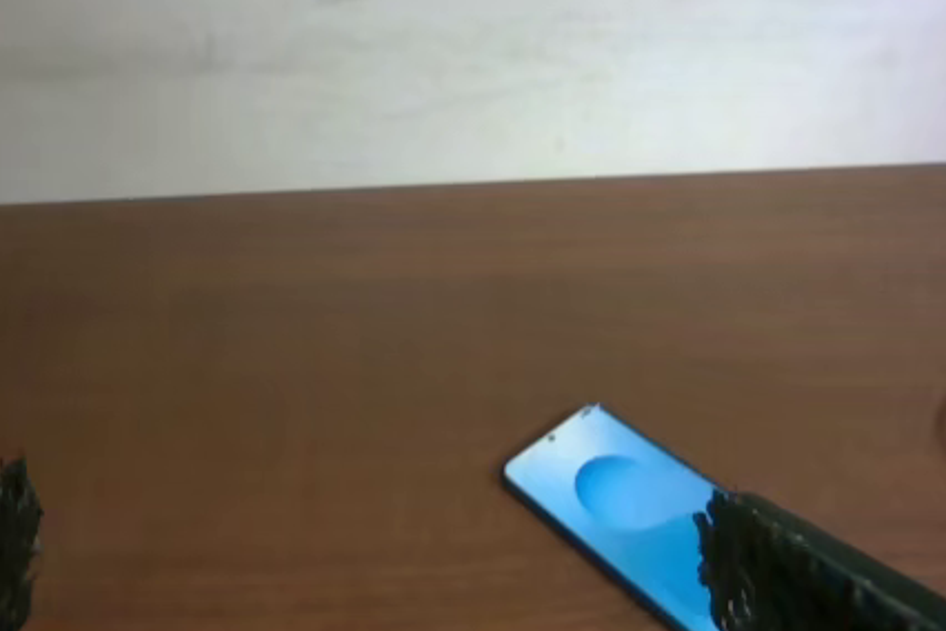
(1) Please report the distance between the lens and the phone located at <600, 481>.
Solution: 14.0 in
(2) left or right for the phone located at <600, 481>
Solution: right
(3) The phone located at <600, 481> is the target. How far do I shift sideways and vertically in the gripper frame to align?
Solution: right: 4.2 in and down: 7.0 in
